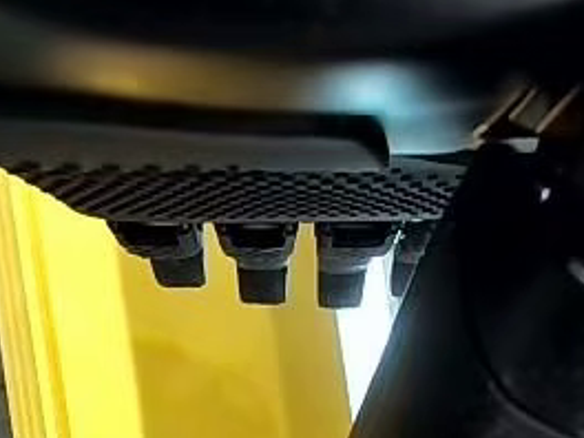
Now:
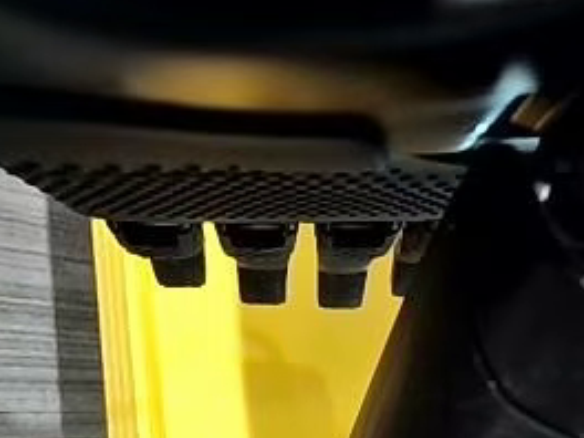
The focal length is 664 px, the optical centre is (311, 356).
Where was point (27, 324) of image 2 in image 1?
out of view
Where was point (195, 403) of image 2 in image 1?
[89, 293]
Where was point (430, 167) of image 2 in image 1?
on the gripper
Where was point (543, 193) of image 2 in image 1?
on the gripper
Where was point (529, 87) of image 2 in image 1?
on the gripper
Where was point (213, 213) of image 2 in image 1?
on the gripper
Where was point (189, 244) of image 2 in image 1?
on the gripper
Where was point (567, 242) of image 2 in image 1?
on the gripper
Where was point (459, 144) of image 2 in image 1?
on the gripper
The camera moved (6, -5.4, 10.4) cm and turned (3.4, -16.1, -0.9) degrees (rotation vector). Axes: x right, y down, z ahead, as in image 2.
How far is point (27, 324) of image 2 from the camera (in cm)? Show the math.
Same point in image 1: out of view, so can't triangulate
Depth by eye ≈ 59.1 cm
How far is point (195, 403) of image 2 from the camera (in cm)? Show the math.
Same point in image 1: (89, 293)
Lens distortion: small
Without the rotation = (89, 293) rotated by (-3.4, 16.1, 0.9) degrees = (284, 333)
Shift in x = 284 - 195 = 89 px
Pixels from centre = 284 - 311 = -27 px
Depth = (focal length × move right - pixels from centre × move ahead) / shift = (664 × 6 - (-27) × 10.4) / 89 = (3984 - (-280.8)) / 89 = 4264.8 / 89 = 47.9 cm
